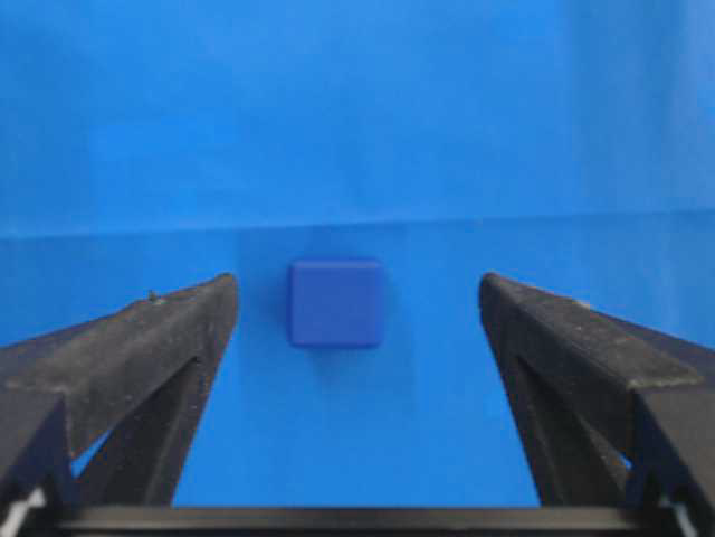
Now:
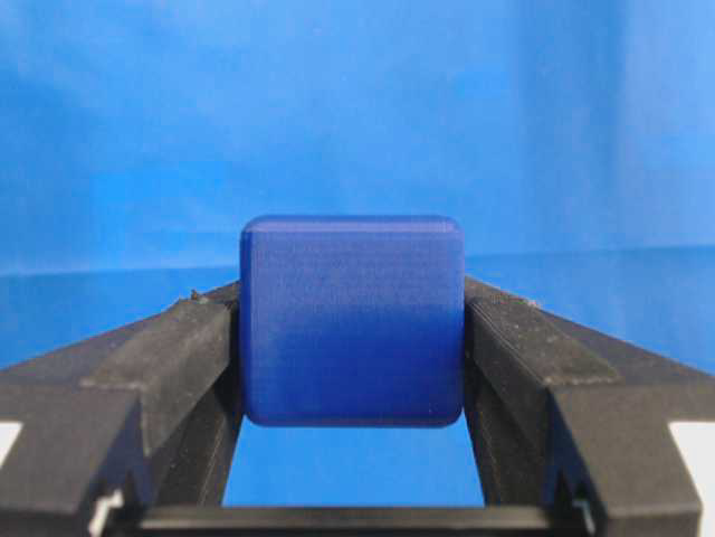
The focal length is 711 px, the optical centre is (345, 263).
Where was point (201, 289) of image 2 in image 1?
[214, 254]
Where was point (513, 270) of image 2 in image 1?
[555, 235]
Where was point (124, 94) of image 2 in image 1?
[125, 36]
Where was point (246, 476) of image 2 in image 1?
[264, 453]
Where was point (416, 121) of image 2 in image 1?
[451, 68]
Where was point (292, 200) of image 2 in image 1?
[312, 157]
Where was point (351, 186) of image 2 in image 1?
[378, 141]
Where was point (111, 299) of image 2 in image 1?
[116, 264]
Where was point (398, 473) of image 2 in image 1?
[427, 452]
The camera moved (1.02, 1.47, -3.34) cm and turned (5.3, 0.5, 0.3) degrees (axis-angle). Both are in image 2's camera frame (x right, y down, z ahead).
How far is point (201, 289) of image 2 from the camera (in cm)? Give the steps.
In image 1: (214, 254)
Lens distortion: small
With the camera's turn undone = (214, 254) rotated by (-5.3, -0.5, -0.3) degrees = (207, 321)
Disparity in y = 321 - 289 = 32 px
Pixels from centre = 321 - 263 = 58 px
Depth = (focal length * move down - pixels from centre * move ahead) / disparity = (711 * 1.47 - 58 * (-3.34)) / 32 = (1045.17 - (-193.72)) / 32 = 1238.89 / 32 = 38.7 cm
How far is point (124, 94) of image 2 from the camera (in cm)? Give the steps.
In image 1: (125, 36)
Lens distortion: small
With the camera's turn undone = (125, 36) rotated by (-5.3, -0.5, -0.3) degrees = (123, 107)
Disparity in y = 107 - 94 = 13 px
Pixels from centre = 107 - 263 = -156 px
Depth = (focal length * move down - pixels from centre * move ahead) / disparity = (711 * 1.47 - (-156) * (-3.34)) / 13 = (1045.17 - 521.04) / 13 = 524.13 / 13 = 40.3 cm
